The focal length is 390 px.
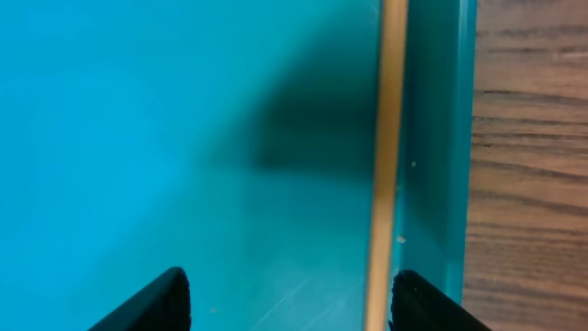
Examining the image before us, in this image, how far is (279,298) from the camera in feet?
0.46

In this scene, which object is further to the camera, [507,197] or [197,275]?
[197,275]

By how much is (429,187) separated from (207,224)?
0.252ft

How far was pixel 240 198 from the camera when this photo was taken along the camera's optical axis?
13.6 cm

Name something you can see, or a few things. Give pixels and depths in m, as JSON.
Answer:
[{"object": "thin wooden stick", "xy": [389, 114], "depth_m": 0.119}]

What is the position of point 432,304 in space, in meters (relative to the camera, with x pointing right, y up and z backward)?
(0.026, -0.026, -0.075)

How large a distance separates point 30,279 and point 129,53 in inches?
4.21

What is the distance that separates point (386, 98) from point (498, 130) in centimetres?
3.6

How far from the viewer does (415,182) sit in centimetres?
12.1

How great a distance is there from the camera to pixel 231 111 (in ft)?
0.42

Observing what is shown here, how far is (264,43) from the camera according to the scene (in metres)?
0.12

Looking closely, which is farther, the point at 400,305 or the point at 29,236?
the point at 29,236

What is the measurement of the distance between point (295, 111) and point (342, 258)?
5.2 centimetres

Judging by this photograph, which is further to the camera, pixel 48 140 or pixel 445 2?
pixel 48 140

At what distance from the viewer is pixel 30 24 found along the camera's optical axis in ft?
0.45

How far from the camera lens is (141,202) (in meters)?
0.14

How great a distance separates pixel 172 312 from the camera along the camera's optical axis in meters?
0.09

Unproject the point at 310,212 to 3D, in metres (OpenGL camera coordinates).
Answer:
(0.005, -0.016, -0.132)
